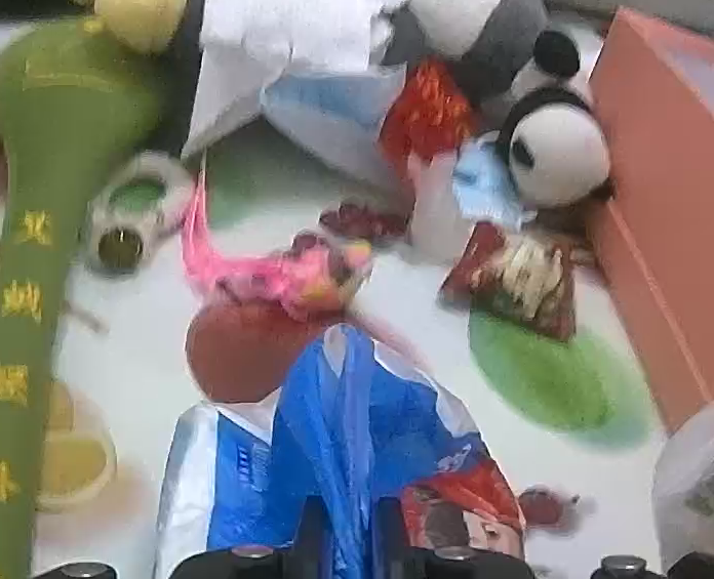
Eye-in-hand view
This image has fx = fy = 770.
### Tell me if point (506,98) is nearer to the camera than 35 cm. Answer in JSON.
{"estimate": false}

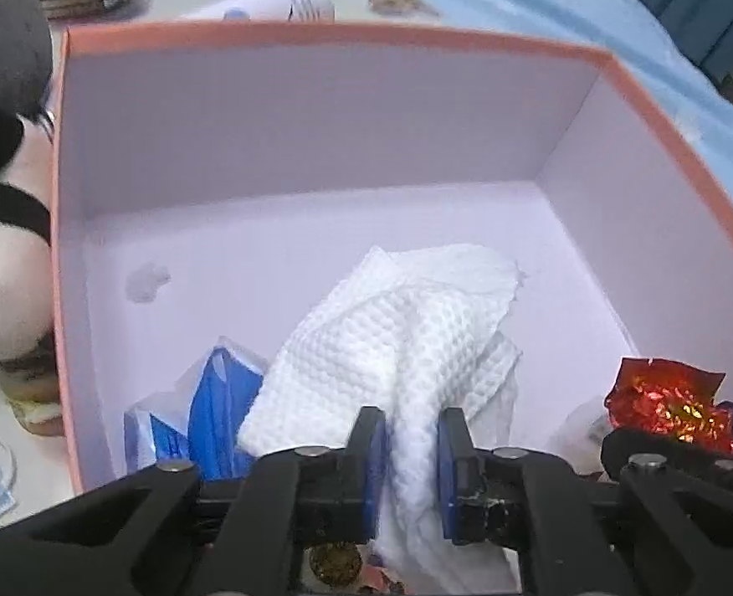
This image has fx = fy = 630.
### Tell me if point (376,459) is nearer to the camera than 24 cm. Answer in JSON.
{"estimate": true}

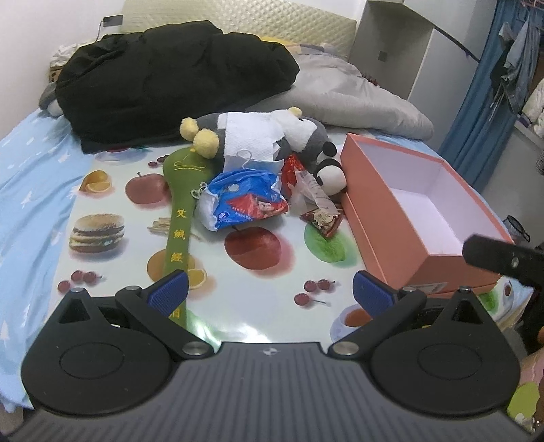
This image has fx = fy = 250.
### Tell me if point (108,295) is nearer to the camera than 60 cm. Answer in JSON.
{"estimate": true}

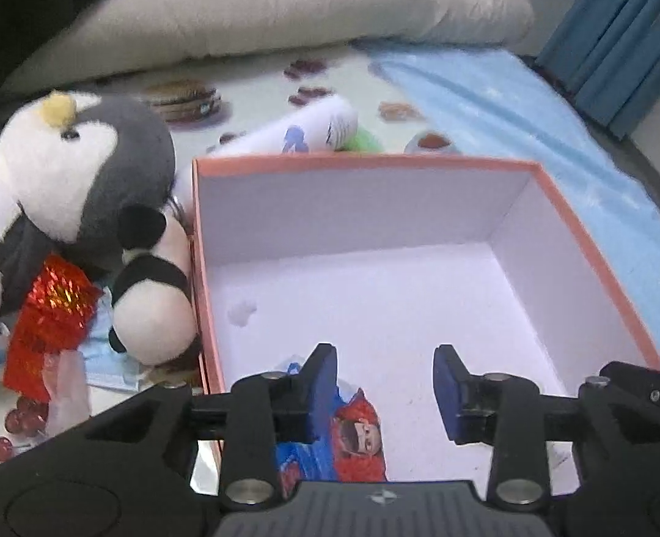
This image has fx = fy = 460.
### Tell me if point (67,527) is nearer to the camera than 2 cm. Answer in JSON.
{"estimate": false}

